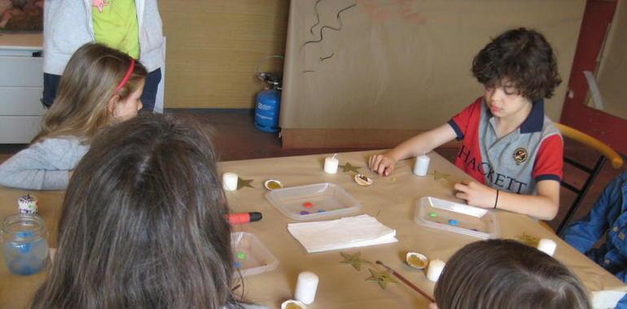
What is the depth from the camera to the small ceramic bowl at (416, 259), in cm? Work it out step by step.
Edges: (404, 257), (428, 264)
Actual size across the view ≈ 5.7 cm
Apparent size = √((428 - 404)² + (264 - 257)²) = 25 px
Focal length ≈ 540 px
Distance = focal length · actual size / apparent size = 540 · 5.7 / 25 = 123.1 cm
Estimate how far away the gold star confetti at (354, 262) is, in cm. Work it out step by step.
Edges: (340, 252), (368, 265)
Actual size across the view ≈ 6.9 cm
Apparent size = √((368 - 340)² + (265 - 252)²) = 31 px
Distance = focal length · actual size / apparent size = 540 · 6.9 / 31 = 120.2 cm
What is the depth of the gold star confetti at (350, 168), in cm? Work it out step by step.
Edges: (339, 166), (361, 168)
Actual size across the view ≈ 7.3 cm
Apparent size = √((361 - 339)² + (168 - 166)²) = 22 px
Distance = focal length · actual size / apparent size = 540 · 7.3 / 22 = 179.2 cm
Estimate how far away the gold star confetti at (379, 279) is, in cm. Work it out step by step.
Edges: (368, 269), (396, 283)
Actual size across the view ≈ 6.9 cm
Apparent size = √((396 - 368)² + (283 - 269)²) = 31 px
Distance = focal length · actual size / apparent size = 540 · 6.9 / 31 = 120.2 cm
